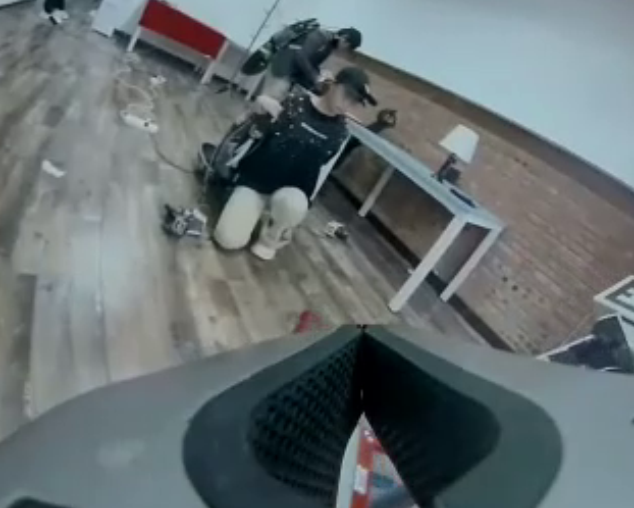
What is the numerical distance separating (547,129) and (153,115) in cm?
298.2

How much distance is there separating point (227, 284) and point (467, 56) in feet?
8.41

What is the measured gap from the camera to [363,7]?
2992 millimetres

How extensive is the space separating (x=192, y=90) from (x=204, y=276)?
9.951 feet

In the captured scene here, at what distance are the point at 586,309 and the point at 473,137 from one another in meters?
1.36

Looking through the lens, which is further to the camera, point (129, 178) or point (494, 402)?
point (129, 178)

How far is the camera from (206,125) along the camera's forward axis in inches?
104.25

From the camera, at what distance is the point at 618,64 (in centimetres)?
124.0

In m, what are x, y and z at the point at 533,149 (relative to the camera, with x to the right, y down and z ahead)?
(1.581, -0.699, 1.843)

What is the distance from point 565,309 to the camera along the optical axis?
1712mm

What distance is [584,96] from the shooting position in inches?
57.46

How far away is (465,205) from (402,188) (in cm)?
120.7

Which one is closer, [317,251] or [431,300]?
[317,251]

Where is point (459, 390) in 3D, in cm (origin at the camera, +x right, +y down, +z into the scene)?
(3.5, 3.6, 7.3)

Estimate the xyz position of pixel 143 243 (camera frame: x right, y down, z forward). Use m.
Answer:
(-0.703, -0.018, 1.210)

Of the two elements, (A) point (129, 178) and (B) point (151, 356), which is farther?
(A) point (129, 178)

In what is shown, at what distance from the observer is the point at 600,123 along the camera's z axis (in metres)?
1.41

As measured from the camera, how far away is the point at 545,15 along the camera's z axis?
5.080ft

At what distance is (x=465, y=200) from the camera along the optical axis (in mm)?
1560

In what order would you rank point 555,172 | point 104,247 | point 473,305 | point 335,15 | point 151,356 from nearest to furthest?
point 151,356 → point 104,247 → point 555,172 → point 473,305 → point 335,15

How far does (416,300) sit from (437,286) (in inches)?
15.31

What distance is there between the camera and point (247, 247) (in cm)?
159.8

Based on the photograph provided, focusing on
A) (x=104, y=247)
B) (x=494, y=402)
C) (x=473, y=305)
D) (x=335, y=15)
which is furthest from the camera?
(x=335, y=15)
